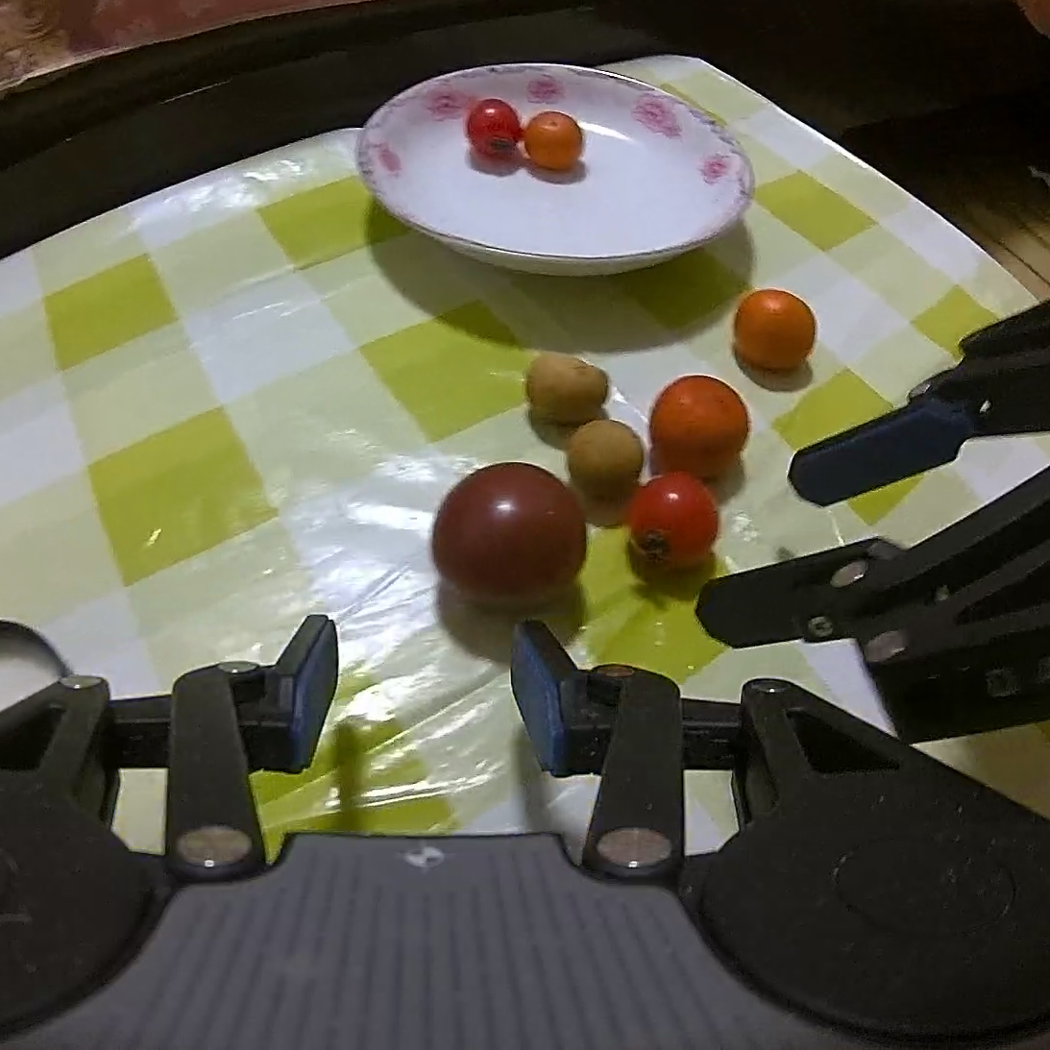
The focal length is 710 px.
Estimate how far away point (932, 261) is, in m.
0.291
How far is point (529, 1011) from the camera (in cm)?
3.8
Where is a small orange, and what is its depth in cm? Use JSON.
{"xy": [696, 431], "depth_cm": 21.4}
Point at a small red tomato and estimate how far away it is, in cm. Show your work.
Pixel: (670, 514)
Edges: (672, 473), (672, 567)
Size in the image = 567 - 473 = 94 px
True size ≈ 2.8 cm
Distance = focal length * true size / size in the image = 710 * 2.8 / 94 = 21.1 cm
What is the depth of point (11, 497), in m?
0.231
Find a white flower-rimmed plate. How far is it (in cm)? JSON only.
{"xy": [659, 180], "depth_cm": 32.3}
